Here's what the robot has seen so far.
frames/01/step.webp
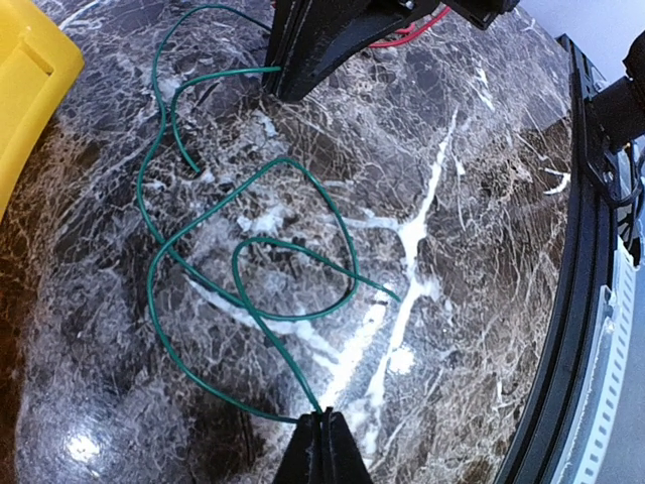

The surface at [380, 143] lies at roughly seventeen centimetres from the camera.
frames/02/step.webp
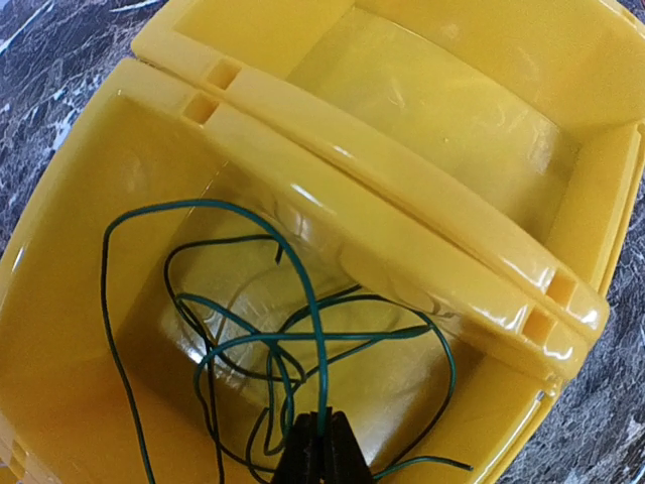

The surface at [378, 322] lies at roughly fourteen centimetres from the camera.
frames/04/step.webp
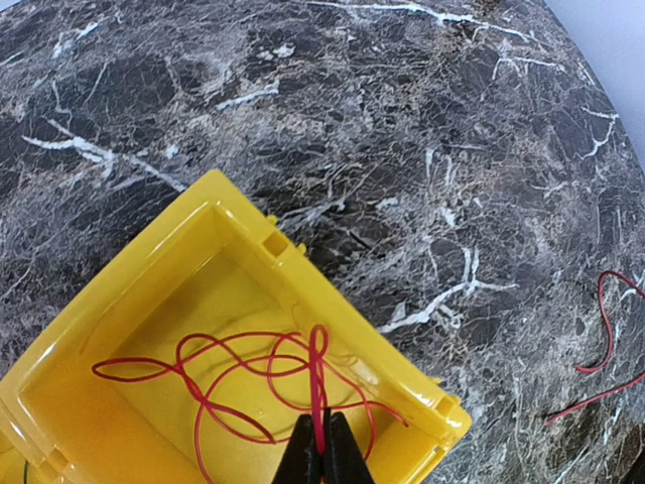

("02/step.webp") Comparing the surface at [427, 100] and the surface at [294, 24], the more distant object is the surface at [427, 100].
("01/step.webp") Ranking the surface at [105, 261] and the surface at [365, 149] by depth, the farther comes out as the surface at [365, 149].
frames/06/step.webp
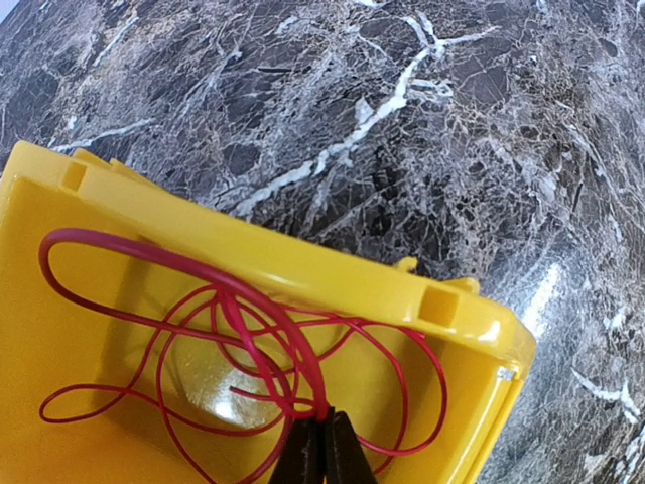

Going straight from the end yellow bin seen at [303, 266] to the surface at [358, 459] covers five centimetres.
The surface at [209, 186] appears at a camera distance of fifteen centimetres.
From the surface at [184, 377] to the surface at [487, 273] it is fourteen centimetres.
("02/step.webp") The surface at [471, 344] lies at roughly thirteen centimetres from the camera.
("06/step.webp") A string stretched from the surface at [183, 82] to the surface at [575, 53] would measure twenty-three centimetres.
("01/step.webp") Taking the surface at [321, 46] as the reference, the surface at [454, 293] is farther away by five centimetres.
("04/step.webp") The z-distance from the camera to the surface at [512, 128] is twenty-six centimetres.
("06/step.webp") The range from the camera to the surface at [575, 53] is fifteen centimetres.
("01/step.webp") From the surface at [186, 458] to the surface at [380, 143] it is sixteen centimetres.
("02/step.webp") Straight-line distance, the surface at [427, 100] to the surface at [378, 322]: ten centimetres.
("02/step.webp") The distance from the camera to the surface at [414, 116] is fifteen centimetres.
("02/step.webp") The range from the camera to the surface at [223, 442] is thirteen centimetres.
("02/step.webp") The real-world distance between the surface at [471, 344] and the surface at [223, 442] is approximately twelve centimetres.
